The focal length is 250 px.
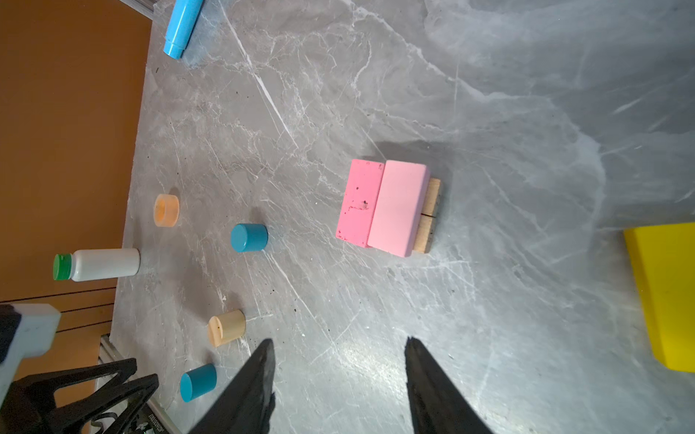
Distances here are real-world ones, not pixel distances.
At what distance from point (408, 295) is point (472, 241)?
60mm

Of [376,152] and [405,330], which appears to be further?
[376,152]

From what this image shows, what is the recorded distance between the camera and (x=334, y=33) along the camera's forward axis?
0.819 ft

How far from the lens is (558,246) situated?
15.0 cm

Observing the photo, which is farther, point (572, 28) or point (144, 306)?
point (144, 306)

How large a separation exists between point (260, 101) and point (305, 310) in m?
0.241

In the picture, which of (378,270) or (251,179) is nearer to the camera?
(378,270)

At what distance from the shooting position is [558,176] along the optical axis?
151 millimetres

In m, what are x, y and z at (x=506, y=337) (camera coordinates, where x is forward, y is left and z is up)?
(0.160, -0.100, -0.071)

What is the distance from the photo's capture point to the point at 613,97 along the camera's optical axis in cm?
14.1

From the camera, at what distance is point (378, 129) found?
0.216 metres

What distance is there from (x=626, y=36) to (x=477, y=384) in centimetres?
21.1

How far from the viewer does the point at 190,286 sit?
0.365m

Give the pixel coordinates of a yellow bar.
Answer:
(671, 294)

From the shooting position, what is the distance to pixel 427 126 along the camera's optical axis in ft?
0.636

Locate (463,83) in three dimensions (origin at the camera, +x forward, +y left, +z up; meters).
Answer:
(0.182, -0.085, 0.092)

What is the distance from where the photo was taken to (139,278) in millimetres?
467

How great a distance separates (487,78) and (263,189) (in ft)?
0.784
